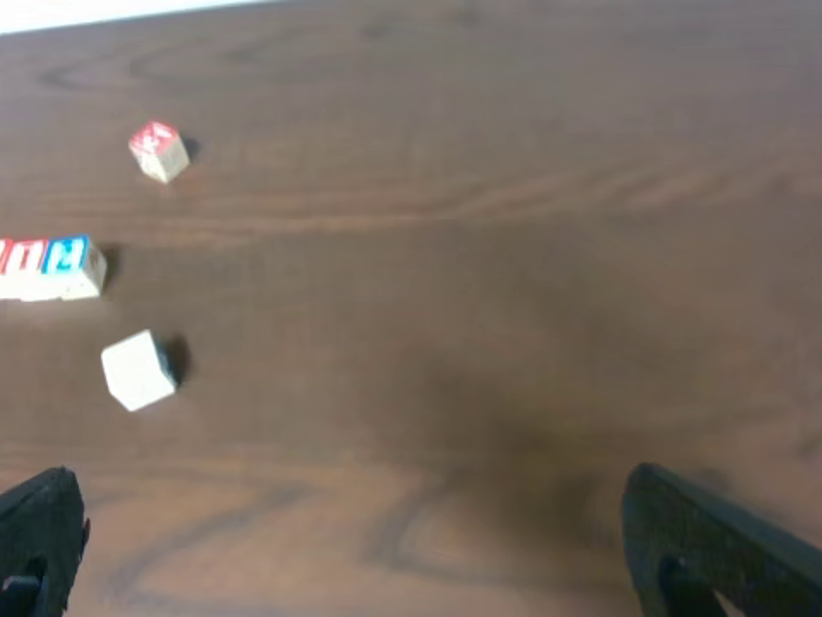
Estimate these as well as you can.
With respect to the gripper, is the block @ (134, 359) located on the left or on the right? left
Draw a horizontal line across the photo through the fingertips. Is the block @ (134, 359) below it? no
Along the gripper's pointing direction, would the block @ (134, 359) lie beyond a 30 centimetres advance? no
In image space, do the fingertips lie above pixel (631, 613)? yes
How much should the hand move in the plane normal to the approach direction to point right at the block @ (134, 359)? 12.5 centimetres to the left / 9.3 centimetres down
